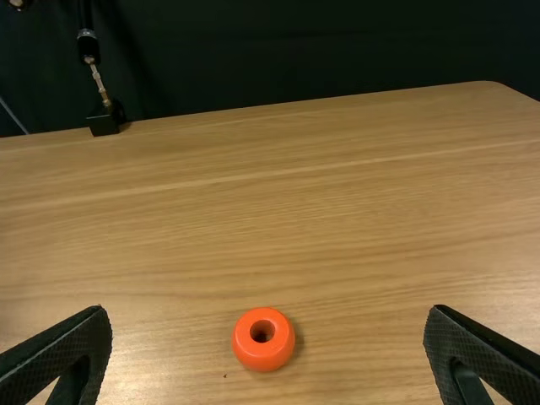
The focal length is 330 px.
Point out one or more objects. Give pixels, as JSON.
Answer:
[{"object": "orange ring", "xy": [251, 355]}]

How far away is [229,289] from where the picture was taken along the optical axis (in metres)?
0.279

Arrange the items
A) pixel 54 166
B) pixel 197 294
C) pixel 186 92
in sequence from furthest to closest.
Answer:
pixel 186 92, pixel 54 166, pixel 197 294

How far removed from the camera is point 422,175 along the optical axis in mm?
381

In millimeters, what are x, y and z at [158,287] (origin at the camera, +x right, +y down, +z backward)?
(-94, 74, -288)

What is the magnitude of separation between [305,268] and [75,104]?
0.623 meters

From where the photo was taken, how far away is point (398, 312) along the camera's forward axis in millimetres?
246

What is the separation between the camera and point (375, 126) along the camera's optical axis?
0.491 metres

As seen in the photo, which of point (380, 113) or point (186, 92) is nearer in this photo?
point (380, 113)

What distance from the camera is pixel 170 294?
280mm

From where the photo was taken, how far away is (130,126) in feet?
1.890

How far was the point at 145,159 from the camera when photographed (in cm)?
47.6

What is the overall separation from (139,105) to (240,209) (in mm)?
459

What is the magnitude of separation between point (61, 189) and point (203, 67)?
36.2 cm

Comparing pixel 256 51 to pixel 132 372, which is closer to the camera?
pixel 132 372

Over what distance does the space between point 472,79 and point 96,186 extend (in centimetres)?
71.7

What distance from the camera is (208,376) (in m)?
0.222

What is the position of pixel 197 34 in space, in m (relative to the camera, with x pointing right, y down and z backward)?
(-0.125, -0.319, -0.611)
